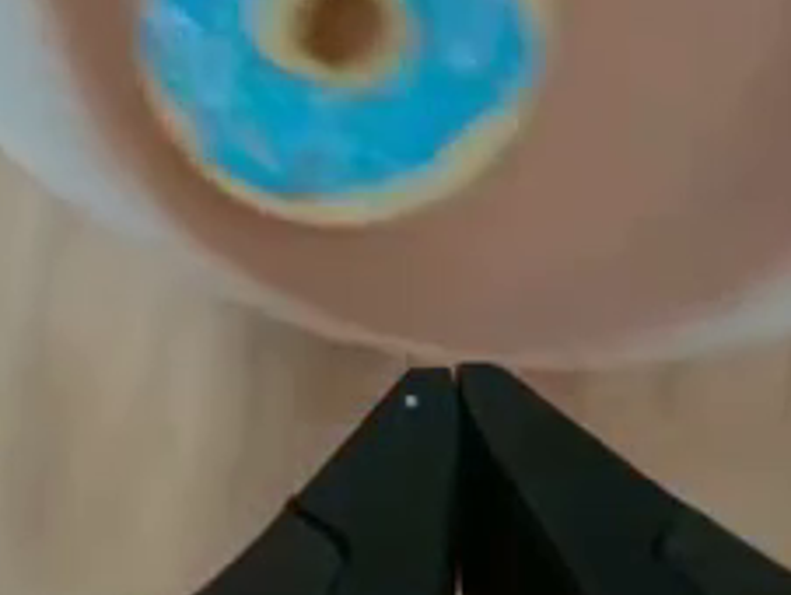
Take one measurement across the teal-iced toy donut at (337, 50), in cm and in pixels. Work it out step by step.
True span ≈ 8.0 cm
Opposite edges: (140, 56), (542, 71)
Span in pixels = √((542 - 140)² + (71 - 56)²) = 402 px
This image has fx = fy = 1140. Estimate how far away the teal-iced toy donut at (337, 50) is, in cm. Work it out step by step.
Depth = focal length · true span / span in pixels = 1140 · 8.0 / 402 = 22.7 cm
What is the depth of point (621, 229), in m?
0.245
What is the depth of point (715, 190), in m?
0.243
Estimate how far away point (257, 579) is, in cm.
6.5
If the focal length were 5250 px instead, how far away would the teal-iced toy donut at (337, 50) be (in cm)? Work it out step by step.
Depth = focal length · true span / span in pixels = 5250 · 8.0 / 402 = 104.5 cm
